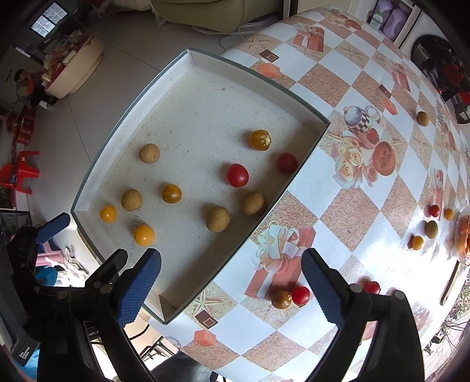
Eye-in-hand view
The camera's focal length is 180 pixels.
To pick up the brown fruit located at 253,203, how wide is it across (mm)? 23
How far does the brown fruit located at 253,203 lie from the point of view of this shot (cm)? 16.6
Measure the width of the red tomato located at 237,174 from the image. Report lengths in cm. 2.1
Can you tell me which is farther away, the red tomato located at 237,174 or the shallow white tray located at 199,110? shallow white tray
